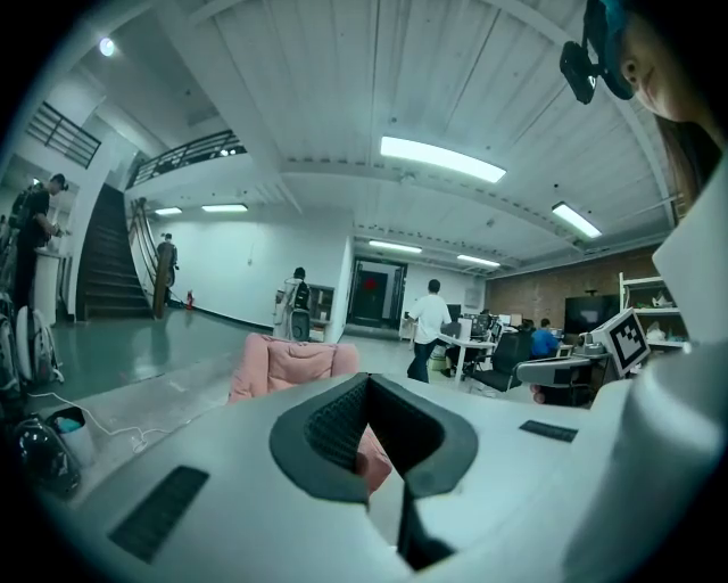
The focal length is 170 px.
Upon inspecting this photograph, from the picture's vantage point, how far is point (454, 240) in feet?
12.188

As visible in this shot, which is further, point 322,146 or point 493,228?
point 493,228

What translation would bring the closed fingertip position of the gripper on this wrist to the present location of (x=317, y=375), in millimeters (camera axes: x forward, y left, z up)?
(757, 272, -420)

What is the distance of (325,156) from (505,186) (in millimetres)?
2398

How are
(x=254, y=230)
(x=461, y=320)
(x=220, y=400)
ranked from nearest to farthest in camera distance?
(x=220, y=400)
(x=461, y=320)
(x=254, y=230)

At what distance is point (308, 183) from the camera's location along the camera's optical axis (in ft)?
7.980

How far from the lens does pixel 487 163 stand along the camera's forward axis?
113.6 centimetres

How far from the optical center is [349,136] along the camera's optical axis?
59.99 inches

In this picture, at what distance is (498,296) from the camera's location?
4.386 m

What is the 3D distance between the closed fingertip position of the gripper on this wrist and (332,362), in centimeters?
93.1

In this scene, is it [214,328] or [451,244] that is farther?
[451,244]

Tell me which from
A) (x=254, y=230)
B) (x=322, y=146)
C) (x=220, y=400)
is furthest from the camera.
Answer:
(x=254, y=230)

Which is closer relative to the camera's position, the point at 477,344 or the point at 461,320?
the point at 477,344

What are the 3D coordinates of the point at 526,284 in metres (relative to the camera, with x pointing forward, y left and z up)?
(3.632, -4.275, 0.127)

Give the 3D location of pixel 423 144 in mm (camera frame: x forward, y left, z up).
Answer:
(1127, -471, 1188)

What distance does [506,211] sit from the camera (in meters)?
1.987

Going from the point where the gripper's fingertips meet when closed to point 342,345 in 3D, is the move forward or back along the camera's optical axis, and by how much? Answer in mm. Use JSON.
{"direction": "forward", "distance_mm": 909}

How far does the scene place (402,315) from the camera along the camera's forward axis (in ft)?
13.881

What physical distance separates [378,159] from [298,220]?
1.993m

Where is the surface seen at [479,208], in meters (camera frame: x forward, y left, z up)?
(2.345, -1.828, 1.293)

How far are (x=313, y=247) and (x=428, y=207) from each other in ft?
7.156

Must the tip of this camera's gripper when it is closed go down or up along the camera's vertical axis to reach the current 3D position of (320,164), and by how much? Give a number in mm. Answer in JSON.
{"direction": "up", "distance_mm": 1701}

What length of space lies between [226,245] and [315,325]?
263.6 centimetres

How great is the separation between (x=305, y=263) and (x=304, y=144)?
6.441 ft

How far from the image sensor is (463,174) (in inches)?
70.02

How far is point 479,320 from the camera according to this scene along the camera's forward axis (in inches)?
86.00

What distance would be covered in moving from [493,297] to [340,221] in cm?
480.5
